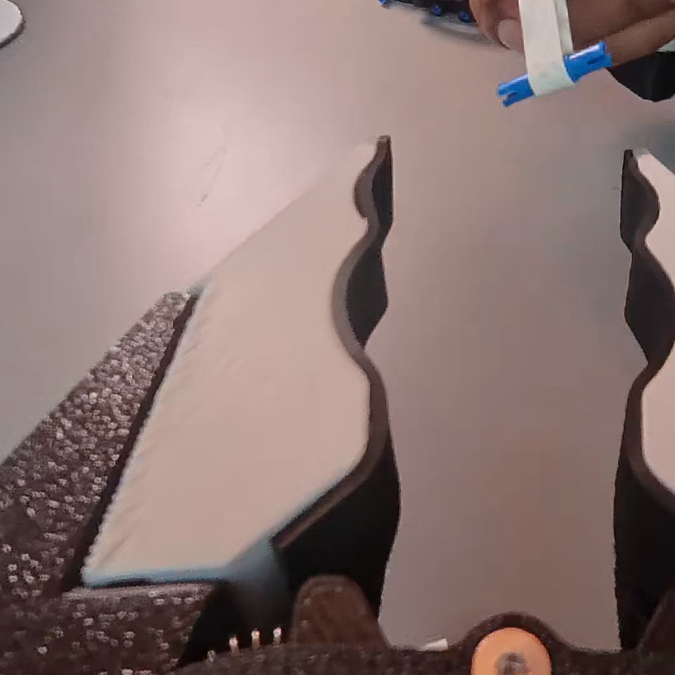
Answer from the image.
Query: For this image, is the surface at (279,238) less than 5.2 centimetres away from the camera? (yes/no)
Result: no
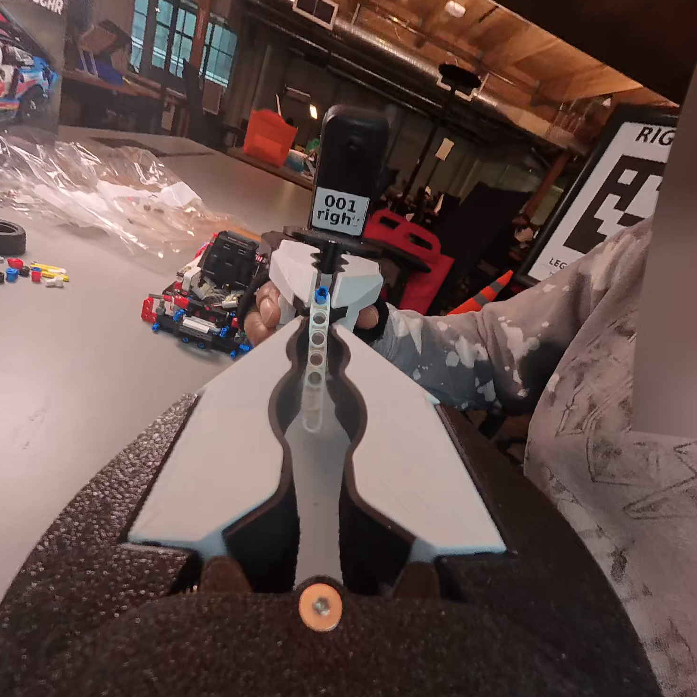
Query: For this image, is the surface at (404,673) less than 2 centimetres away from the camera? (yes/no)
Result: no
